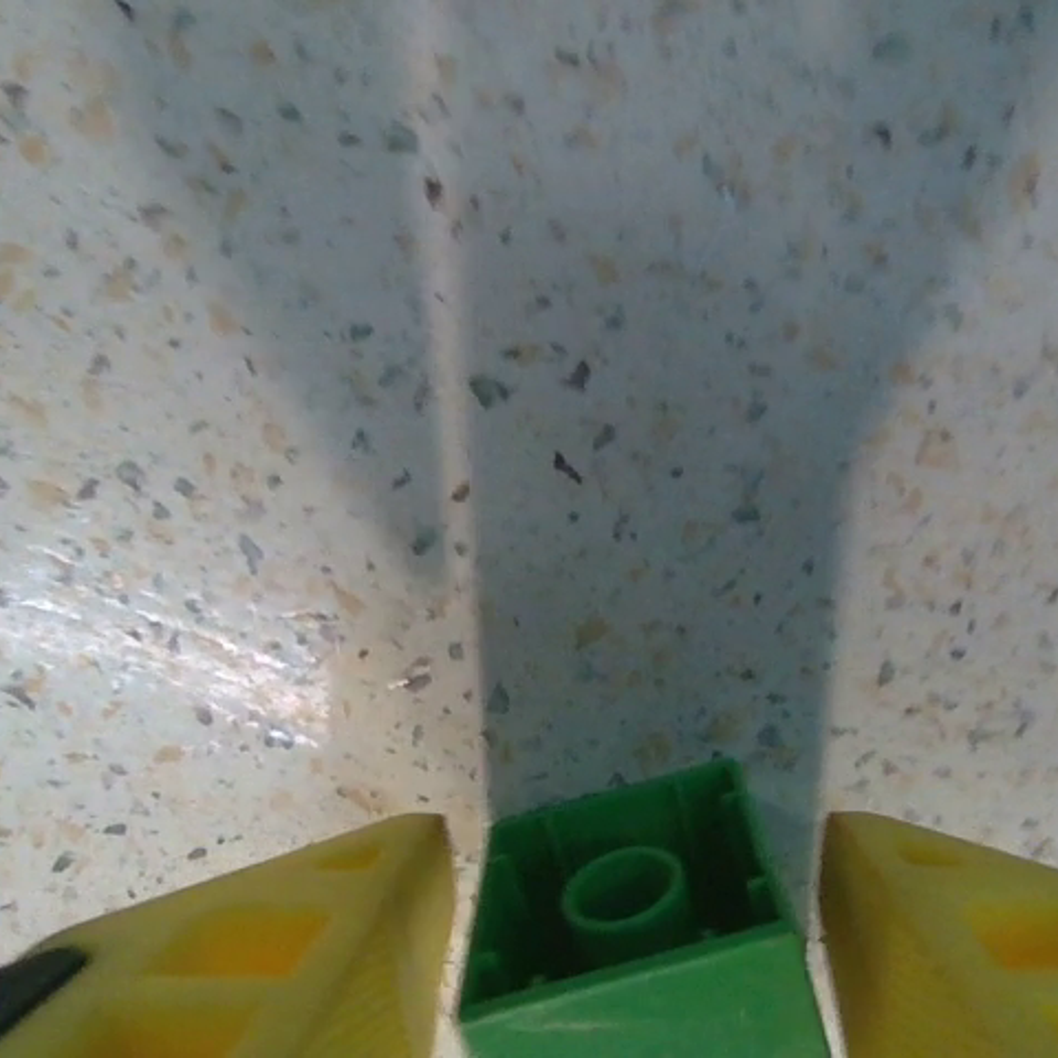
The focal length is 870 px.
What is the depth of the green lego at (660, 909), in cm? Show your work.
Actual size: about 3.1 cm
Opposite edges: (479, 909), (790, 909)
Apparent size = 790 - 479 = 311 px
Depth = focal length * actual size / apparent size = 870 * 3.1 / 311 = 8.7 cm
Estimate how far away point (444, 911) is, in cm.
8.5
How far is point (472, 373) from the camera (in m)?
0.094
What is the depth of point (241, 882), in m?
0.074
